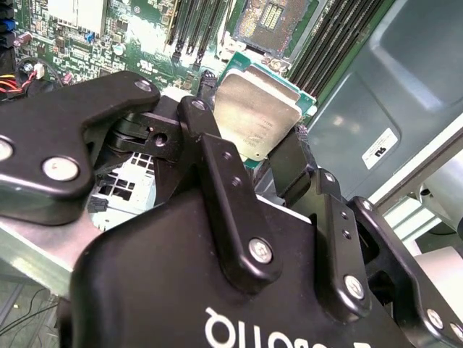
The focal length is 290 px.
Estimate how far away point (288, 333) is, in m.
0.063
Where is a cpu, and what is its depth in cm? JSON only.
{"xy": [260, 104], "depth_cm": 14.3}
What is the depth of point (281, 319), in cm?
6.5
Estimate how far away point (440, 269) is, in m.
0.293
